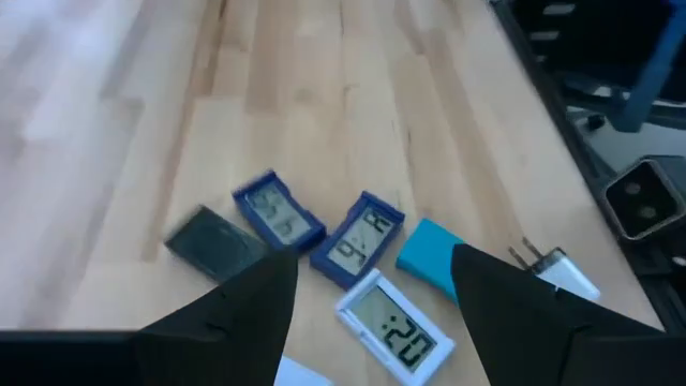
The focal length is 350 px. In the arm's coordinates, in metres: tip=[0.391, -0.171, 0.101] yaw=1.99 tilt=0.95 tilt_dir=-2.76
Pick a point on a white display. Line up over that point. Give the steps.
White display: pixel (391, 335)
Going straight down, the gripper lands at: (355, 332)
Error right in the picture ≈ 0.021 m
Error up in the picture ≈ -0.002 m
Picture right, in the arm's axes = (cos(yaw), sin(yaw)) = (cos(1.99), sin(1.99)) = (-0.407, 0.913)
Picture up, in the arm's axes = (-sin(yaw), cos(yaw)) = (-0.913, -0.407)
Move = error right · picture right + error up · picture up = 0.021 · (-0.407, 0.913) + (-0.002) · (-0.913, -0.407) = (-0.007, 0.020) m
Goal = tip + move = (0.391, -0.171) + (-0.007, 0.020) = (0.384, -0.151) m
Distance to move = √((-0.007)² + 0.020²) = 0.021 m
Already lined up (within 0.02 m)? 0.021 ≥ 0.02, so no
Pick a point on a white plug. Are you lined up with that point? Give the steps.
White plug: pixel (557, 272)
Going straight down, the gripper lands at: (355, 332)
Error right in the picture ≈ 0.119 m
Error up in the picture ≈ 0.030 m
Picture right, in the arm's axes = (cos(yaw), sin(yaw)) = (cos(1.99), sin(1.99)) = (-0.407, 0.913)
Picture up, in the arm's axes = (-sin(yaw), cos(yaw)) = (-0.913, -0.407)
Move = error right · picture right + error up · picture up = 0.119 · (-0.407, 0.913) + 0.030 · (-0.913, -0.407) = (-0.076, 0.096) m
Goal = tip + move = (0.391, -0.171) + (-0.076, 0.096) = (0.315, -0.075) m
Distance to move = √((-0.076)² + 0.096²) = 0.122 m
Lined up (within 0.02 m)? 0.122 ≥ 0.02, so no
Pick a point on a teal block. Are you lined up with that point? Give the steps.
Teal block: pixel (431, 257)
Going straight down, the gripper lands at: (355, 332)
Error right in the picture ≈ 0.048 m
Error up in the picture ≈ 0.044 m
Picture right, in the arm's axes = (cos(yaw), sin(yaw)) = (cos(1.99), sin(1.99)) = (-0.407, 0.913)
Picture up, in the arm's axes = (-sin(yaw), cos(yaw)) = (-0.913, -0.407)
Move = error right · picture right + error up · picture up = 0.048 · (-0.407, 0.913) + 0.044 · (-0.913, -0.407) = (-0.060, 0.026) m
Goal = tip + move = (0.391, -0.171) + (-0.060, 0.026) = (0.331, -0.145) m
Distance to move = √((-0.060)² + 0.026²) = 0.065 m
Lined up (within 0.02 m)? 0.065 ≥ 0.02, so no
